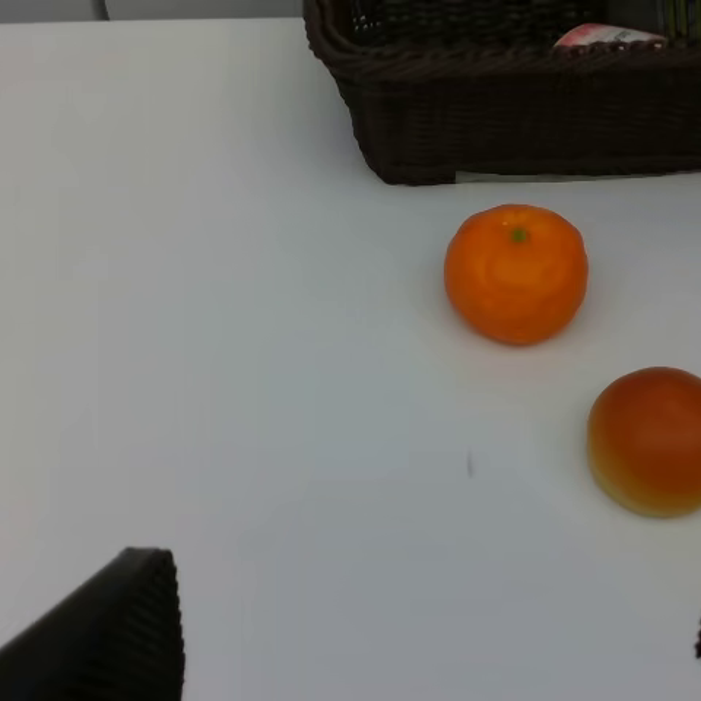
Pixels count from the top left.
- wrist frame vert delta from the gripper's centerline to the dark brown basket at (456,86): up by 26 mm
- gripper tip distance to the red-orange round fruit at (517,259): 303 mm
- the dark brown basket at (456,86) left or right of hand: right
